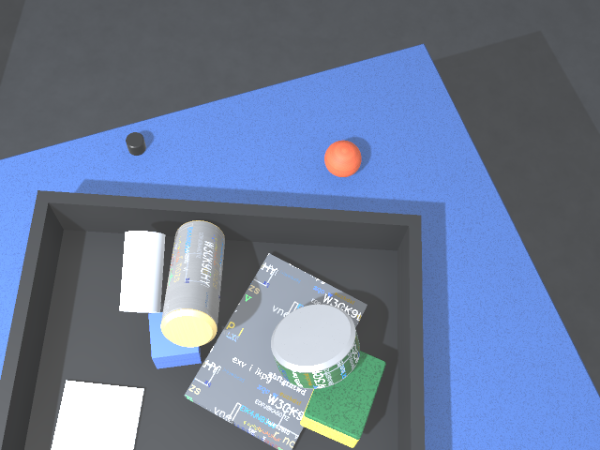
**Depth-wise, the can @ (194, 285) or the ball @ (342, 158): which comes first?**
The can

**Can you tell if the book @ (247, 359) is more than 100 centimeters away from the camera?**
No

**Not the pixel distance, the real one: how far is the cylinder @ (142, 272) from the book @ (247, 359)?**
~14.4 centimeters

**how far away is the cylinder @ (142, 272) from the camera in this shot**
~77.4 centimeters

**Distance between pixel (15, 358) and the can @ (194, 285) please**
~18.2 centimeters

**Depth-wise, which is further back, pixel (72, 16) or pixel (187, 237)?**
Pixel (72, 16)

